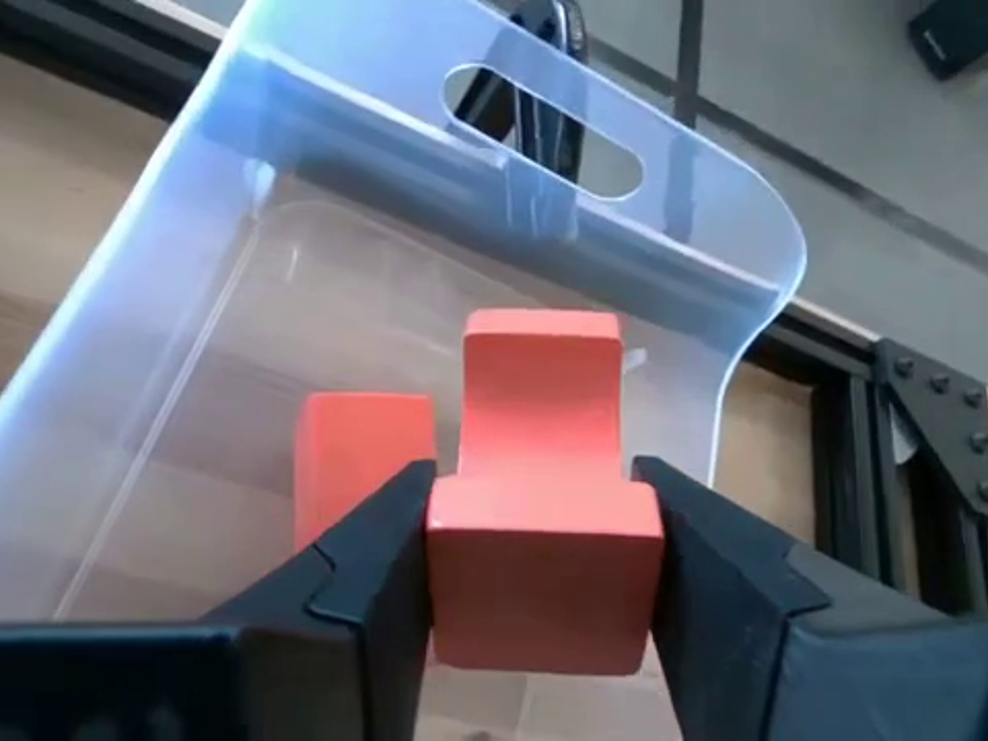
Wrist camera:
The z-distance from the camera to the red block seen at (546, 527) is 8 cm.
